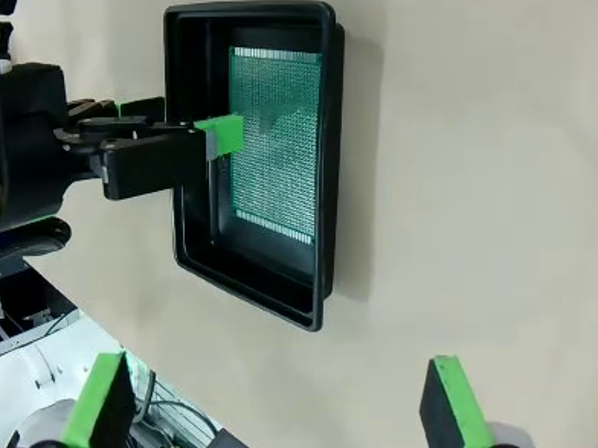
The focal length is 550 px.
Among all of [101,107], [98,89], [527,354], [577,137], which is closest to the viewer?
[577,137]

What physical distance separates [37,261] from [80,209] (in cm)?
22.7

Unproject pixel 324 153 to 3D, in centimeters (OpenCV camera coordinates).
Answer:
(1.3, -3.7, 28.6)

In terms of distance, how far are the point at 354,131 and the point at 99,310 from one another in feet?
1.448

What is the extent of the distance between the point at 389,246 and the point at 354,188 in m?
0.039

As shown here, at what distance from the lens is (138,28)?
410 mm

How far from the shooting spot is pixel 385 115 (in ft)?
0.936

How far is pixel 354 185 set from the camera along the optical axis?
1.026 ft

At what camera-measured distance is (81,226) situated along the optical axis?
0.584m

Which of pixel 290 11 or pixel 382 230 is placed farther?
pixel 382 230

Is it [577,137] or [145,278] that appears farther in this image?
[145,278]

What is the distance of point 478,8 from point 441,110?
5.5 cm

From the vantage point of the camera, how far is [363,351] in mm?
345

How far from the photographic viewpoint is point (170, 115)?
358mm

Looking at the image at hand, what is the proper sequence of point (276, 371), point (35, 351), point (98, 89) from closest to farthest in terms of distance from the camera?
1. point (276, 371)
2. point (98, 89)
3. point (35, 351)

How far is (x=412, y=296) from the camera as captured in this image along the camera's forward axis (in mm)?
306

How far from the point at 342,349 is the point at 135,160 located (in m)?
0.186

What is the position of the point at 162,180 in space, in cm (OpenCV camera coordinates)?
(-7.2, -2.3, 28.1)

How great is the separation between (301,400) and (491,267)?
201mm

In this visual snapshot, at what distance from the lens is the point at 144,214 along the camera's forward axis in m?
0.481

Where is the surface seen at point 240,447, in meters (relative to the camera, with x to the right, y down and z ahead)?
(-0.082, 0.322, 0.736)

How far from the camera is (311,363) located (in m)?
0.382

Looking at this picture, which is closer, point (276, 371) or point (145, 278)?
point (276, 371)
